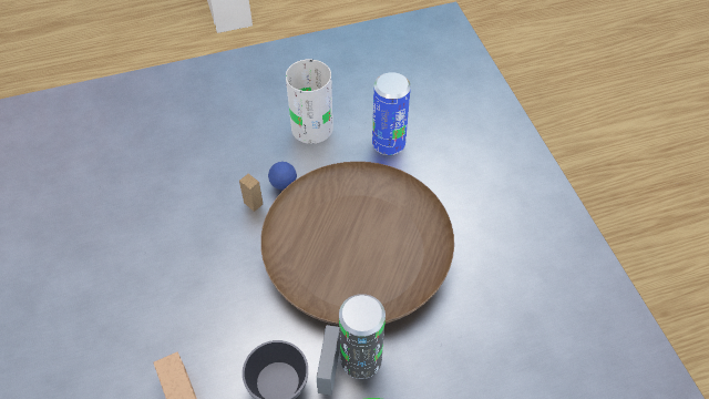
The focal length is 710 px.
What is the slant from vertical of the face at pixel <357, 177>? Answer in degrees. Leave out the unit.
58
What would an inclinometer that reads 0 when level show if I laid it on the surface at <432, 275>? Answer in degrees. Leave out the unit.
28
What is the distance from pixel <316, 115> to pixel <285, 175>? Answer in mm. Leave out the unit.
108
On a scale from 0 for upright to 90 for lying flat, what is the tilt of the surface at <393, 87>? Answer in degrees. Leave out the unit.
90
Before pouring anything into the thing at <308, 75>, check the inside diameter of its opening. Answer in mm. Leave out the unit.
66
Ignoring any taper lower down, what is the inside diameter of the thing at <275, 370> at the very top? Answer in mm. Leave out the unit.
75
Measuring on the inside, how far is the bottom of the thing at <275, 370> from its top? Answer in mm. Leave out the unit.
35
